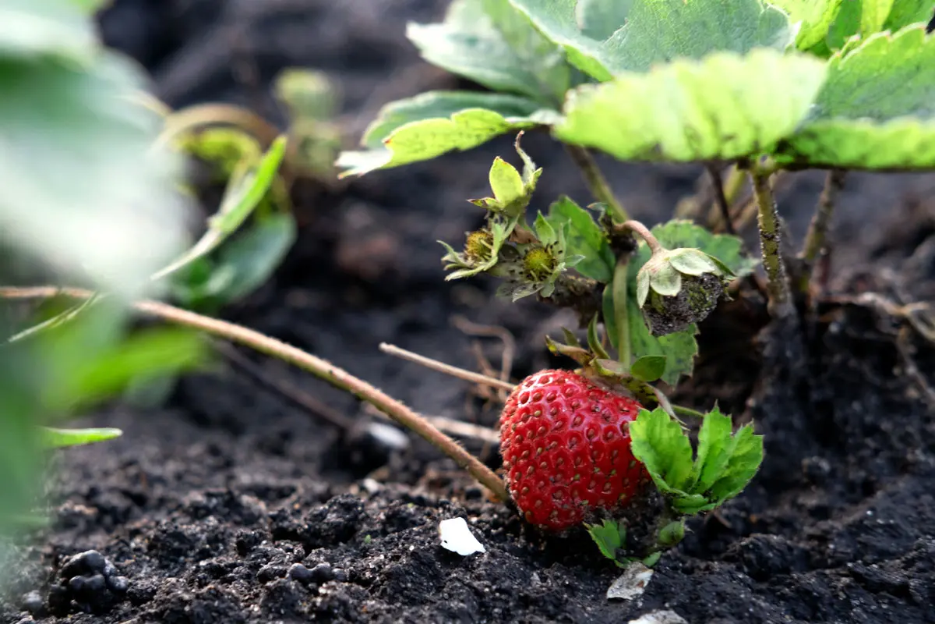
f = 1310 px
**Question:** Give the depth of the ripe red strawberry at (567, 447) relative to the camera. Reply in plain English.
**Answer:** The distance between the lens and the ripe red strawberry at (567, 447) is 262 millimeters.

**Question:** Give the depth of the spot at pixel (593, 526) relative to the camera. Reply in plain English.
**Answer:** The distance between the lens and the spot at pixel (593, 526) is 262 millimeters.

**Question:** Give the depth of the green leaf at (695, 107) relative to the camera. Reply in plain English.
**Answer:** The distance between the lens and the green leaf at (695, 107) is 227 millimeters.

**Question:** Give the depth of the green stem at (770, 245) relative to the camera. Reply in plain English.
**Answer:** The distance between the lens and the green stem at (770, 245) is 274 millimeters.

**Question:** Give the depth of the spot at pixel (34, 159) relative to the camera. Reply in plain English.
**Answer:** The distance between the lens and the spot at pixel (34, 159) is 192 millimeters.

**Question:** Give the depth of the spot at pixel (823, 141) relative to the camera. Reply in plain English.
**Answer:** The distance between the lens and the spot at pixel (823, 141) is 234 millimeters.

